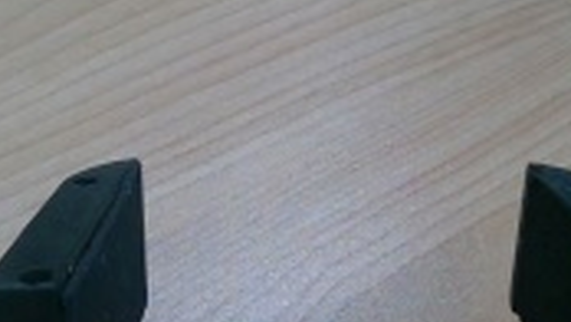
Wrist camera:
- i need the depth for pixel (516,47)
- approximately 193 mm
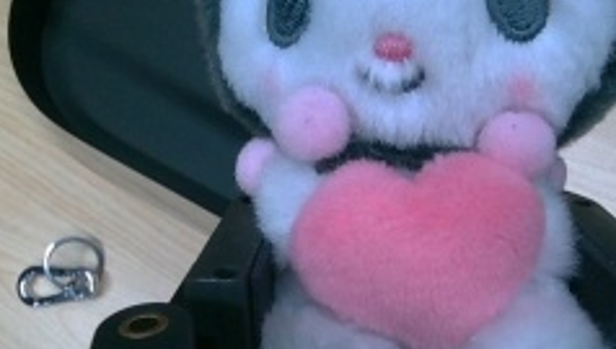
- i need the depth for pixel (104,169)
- approximately 343 mm
